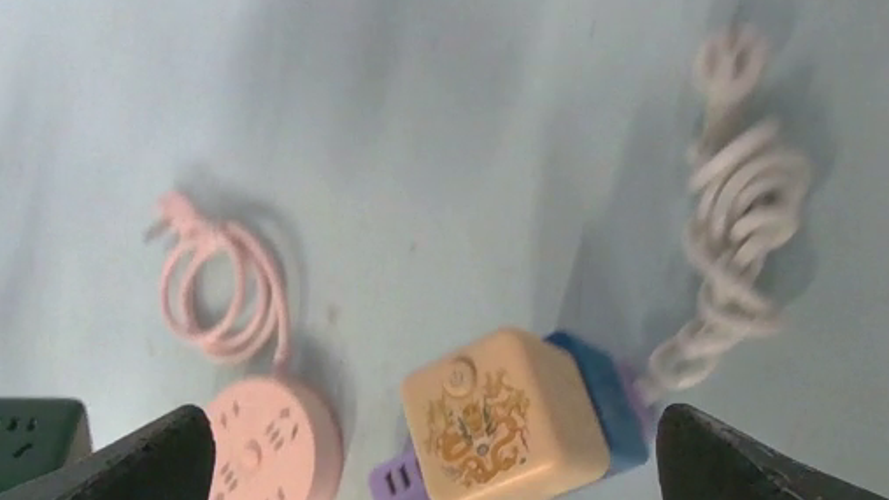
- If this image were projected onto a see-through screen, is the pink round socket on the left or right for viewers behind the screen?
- right
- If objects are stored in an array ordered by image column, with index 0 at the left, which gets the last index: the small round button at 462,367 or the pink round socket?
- the small round button
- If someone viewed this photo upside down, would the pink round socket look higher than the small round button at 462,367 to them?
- yes
